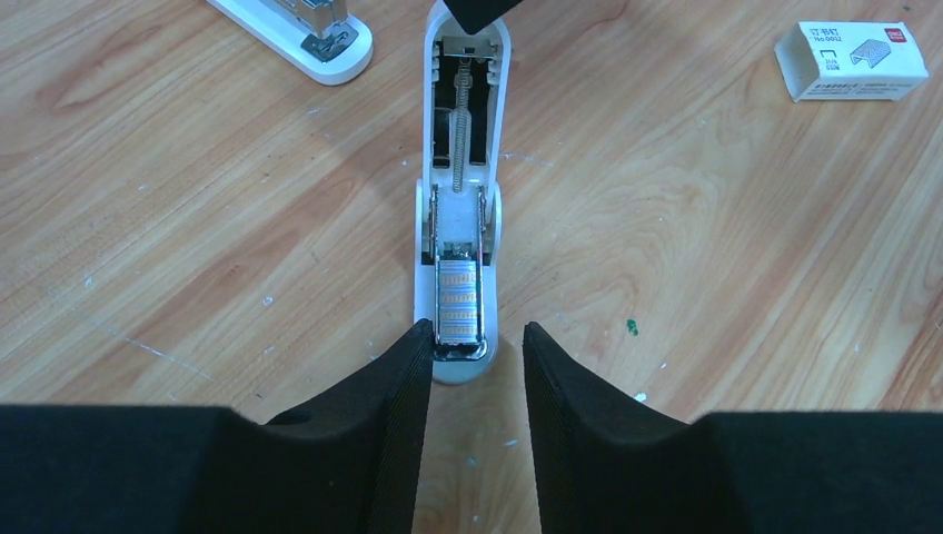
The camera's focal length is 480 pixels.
- The distance from the gripper fingertips to the small white box @ column 846, row 60 is what? In centimeters, please.
= 20
